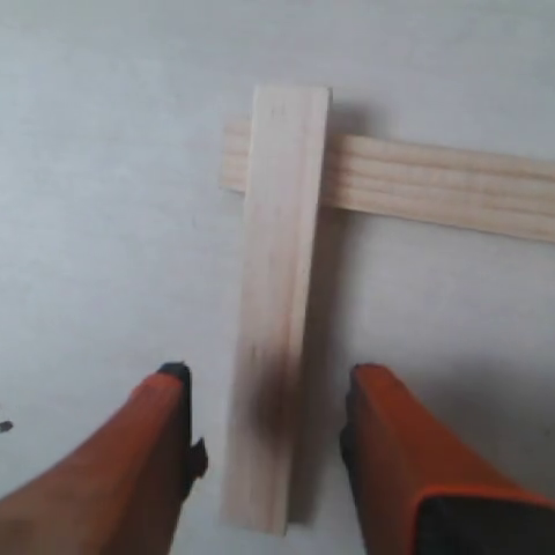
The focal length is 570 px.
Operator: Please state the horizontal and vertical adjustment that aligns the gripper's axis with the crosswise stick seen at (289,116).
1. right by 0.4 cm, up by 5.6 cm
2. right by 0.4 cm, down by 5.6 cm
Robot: 1. right by 0.4 cm, up by 5.6 cm
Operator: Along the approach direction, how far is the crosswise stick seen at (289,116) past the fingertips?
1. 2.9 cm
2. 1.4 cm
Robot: 1. 2.9 cm
